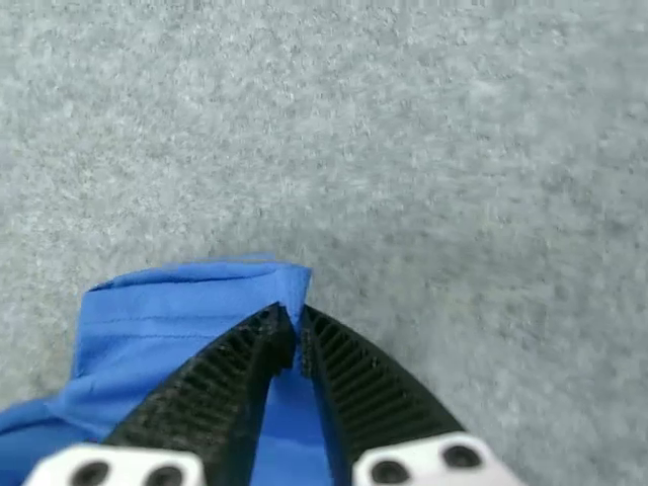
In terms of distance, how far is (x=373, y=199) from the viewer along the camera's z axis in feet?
0.670

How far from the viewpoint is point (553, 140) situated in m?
0.200

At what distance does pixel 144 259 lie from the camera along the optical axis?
210 millimetres

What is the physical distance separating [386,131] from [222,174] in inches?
3.01

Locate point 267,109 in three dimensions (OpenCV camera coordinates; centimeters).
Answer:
(-2.3, -5.8, 20.9)

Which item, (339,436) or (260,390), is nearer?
(339,436)

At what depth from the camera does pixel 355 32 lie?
0.681ft

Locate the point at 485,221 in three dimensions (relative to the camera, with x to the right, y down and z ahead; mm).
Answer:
(73, -7, 200)

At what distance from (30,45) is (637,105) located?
0.277m

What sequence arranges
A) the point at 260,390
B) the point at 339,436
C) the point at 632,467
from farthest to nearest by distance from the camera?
1. the point at 632,467
2. the point at 260,390
3. the point at 339,436

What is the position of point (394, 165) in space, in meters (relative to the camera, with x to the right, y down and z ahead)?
(0.034, -0.032, 0.204)

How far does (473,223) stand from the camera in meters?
0.201

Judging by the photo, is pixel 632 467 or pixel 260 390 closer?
pixel 260 390

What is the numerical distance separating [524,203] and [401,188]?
0.174ft

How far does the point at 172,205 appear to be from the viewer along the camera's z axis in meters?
0.210

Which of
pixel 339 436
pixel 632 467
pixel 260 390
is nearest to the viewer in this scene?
pixel 339 436

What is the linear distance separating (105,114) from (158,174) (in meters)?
0.038

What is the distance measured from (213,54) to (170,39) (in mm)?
21

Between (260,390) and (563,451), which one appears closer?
(260,390)

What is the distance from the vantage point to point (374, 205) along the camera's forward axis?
0.670 ft

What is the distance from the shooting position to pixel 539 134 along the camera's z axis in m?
0.200

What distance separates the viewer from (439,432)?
0.085m
